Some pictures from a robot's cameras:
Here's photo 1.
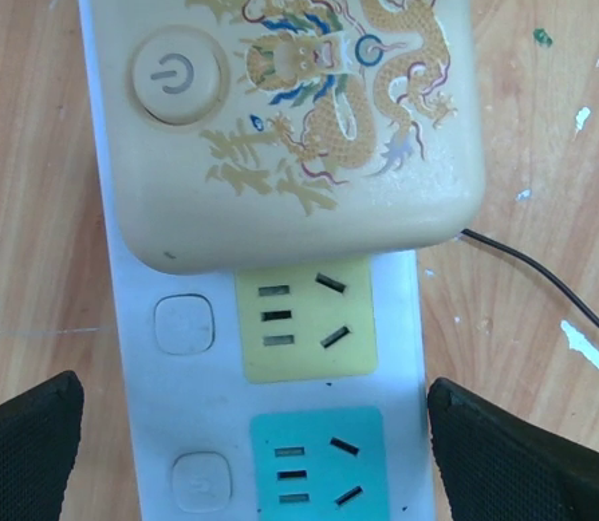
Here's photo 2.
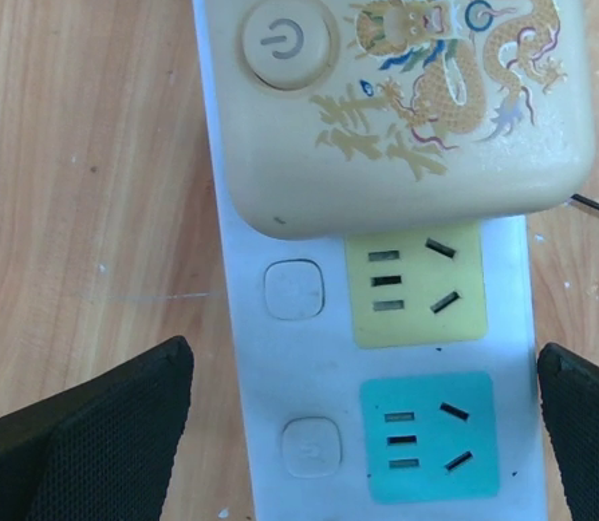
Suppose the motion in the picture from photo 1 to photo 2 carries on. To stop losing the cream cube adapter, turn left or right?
right

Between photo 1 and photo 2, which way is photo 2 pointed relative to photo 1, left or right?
left

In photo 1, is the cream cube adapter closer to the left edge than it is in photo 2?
yes

